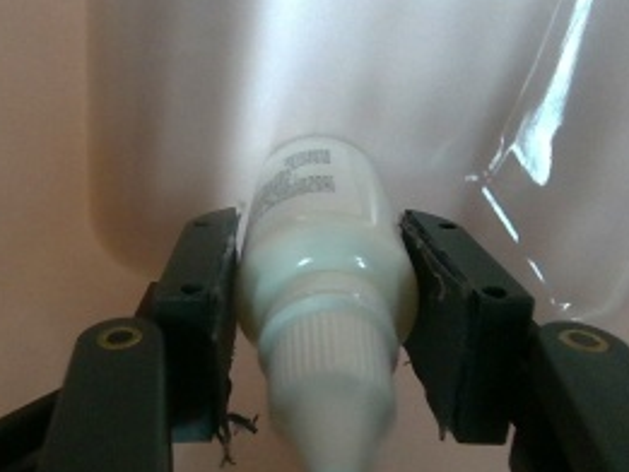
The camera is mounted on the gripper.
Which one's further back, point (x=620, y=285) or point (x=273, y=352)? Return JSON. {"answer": "point (x=620, y=285)"}
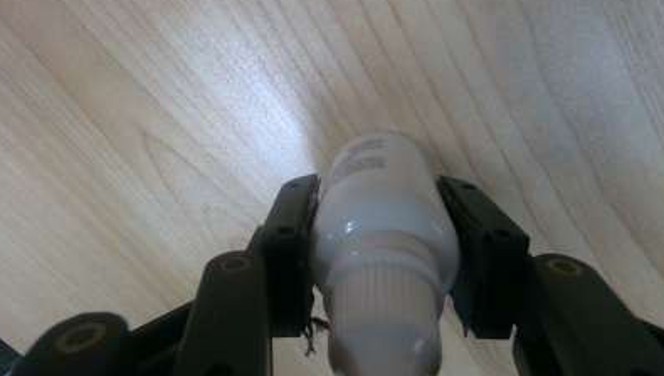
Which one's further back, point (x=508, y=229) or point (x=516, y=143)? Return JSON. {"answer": "point (x=516, y=143)"}
